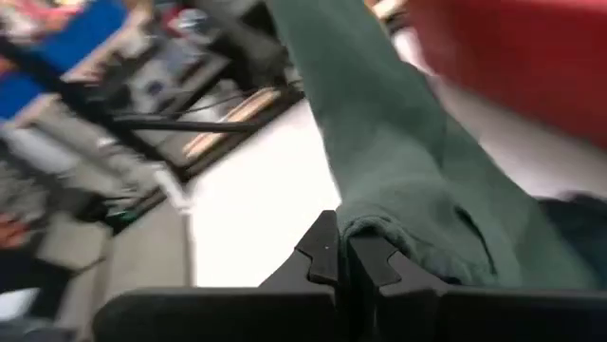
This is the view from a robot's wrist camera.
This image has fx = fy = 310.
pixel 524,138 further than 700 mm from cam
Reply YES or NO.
NO

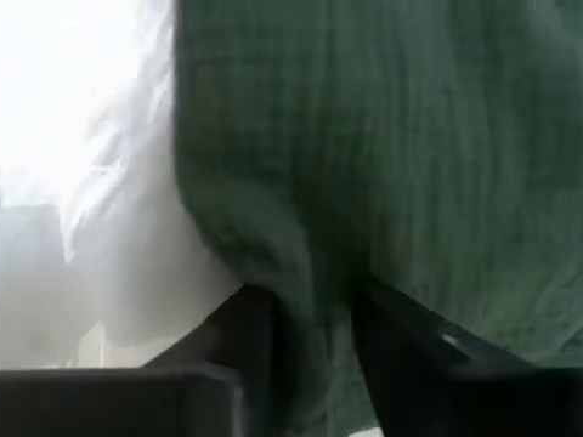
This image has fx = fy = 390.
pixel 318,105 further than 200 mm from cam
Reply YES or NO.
NO

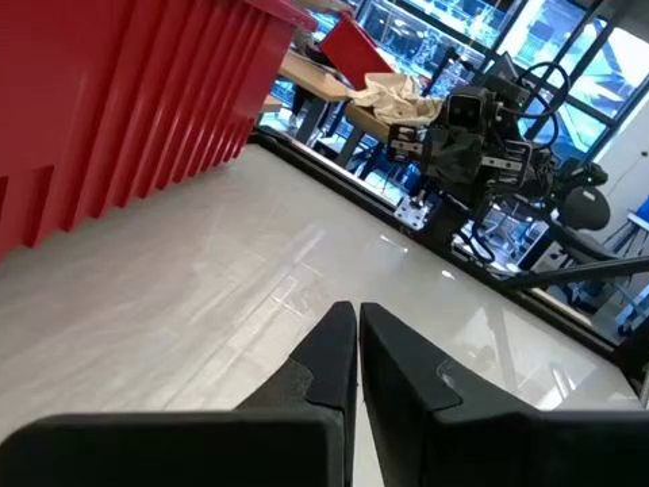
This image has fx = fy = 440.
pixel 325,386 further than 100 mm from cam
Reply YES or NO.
NO

